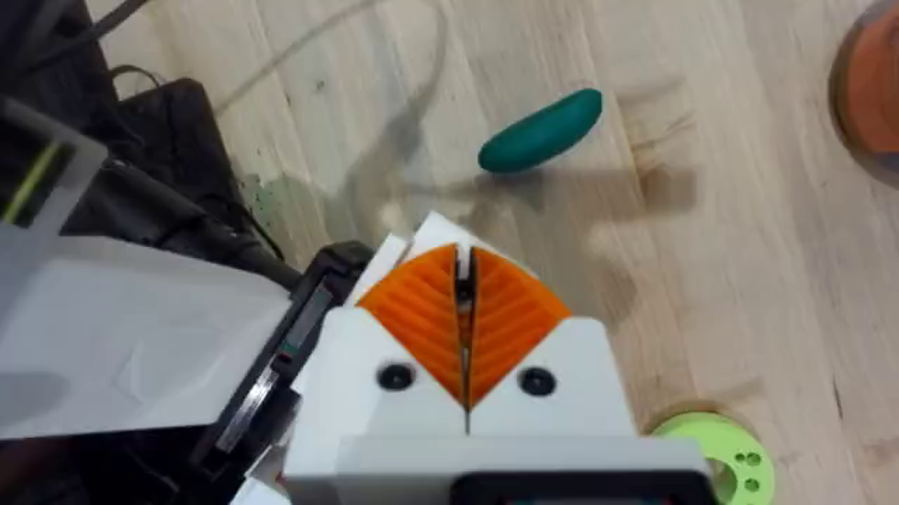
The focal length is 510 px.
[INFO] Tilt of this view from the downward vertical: 10 deg
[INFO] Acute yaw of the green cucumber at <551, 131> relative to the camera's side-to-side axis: 26 deg
